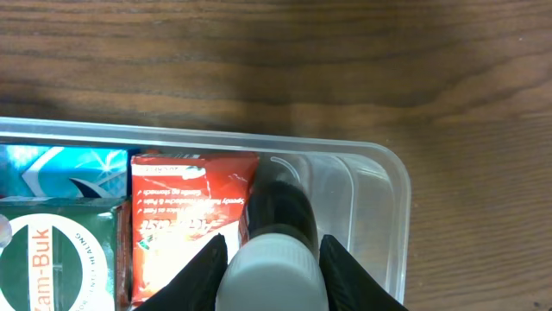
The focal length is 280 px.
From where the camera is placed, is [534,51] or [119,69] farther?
[534,51]

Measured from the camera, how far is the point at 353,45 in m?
0.200

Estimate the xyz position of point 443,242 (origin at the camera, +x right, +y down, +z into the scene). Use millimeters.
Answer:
(136, 70, 222)

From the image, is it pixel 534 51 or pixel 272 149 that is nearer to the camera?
pixel 272 149

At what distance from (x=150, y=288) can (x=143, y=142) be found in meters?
0.087

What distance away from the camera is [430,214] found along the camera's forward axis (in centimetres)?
21.8

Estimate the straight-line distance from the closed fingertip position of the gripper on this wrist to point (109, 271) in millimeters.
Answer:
85

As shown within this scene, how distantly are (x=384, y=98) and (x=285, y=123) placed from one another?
0.252ft

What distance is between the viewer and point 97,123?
17.8 cm

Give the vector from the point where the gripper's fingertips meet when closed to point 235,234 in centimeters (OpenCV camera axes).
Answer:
(-2.1, 1.0, 6.0)

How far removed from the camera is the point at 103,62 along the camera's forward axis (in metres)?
0.177

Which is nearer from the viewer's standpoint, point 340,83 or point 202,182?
point 202,182

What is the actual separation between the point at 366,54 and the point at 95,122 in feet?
0.624

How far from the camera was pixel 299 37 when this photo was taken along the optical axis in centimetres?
19.4

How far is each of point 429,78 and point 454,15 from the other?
0.051 metres

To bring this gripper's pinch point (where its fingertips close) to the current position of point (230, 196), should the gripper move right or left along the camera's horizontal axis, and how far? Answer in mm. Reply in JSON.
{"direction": "left", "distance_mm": 23}

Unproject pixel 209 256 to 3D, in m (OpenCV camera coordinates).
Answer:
(-0.017, 0.028, 0.076)

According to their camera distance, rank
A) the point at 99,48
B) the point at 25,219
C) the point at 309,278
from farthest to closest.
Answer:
the point at 99,48, the point at 25,219, the point at 309,278

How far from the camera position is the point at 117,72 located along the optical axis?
0.588ft

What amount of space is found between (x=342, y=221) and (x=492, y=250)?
5.26 inches

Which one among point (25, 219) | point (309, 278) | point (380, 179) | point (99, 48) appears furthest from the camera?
point (380, 179)

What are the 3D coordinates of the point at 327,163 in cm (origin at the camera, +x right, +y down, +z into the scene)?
(3.9, 0.7, 20.4)

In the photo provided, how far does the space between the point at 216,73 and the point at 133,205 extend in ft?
0.319

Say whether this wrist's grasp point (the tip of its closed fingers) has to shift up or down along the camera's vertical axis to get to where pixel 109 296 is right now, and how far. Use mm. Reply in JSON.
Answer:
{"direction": "down", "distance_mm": 31}

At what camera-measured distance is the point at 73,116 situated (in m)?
0.177

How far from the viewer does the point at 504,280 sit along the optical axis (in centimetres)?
23.2

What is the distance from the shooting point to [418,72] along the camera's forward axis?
209 mm
